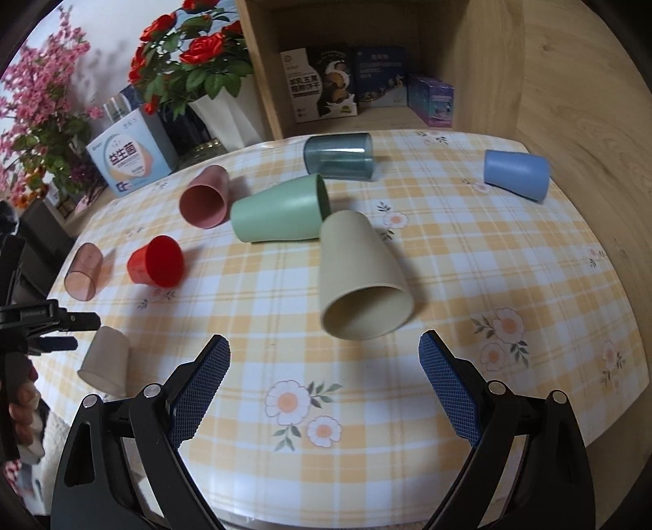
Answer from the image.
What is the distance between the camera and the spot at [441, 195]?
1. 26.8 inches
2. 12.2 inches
2.
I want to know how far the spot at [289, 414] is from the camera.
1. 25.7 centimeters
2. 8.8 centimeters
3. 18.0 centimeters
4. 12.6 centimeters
3.
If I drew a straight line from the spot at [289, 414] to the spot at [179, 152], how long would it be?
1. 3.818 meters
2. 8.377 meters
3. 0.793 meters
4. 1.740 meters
3.
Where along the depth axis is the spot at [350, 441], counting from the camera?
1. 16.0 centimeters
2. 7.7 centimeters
1.
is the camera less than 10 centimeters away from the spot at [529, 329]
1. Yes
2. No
2.
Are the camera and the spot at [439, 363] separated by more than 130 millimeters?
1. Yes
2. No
2.
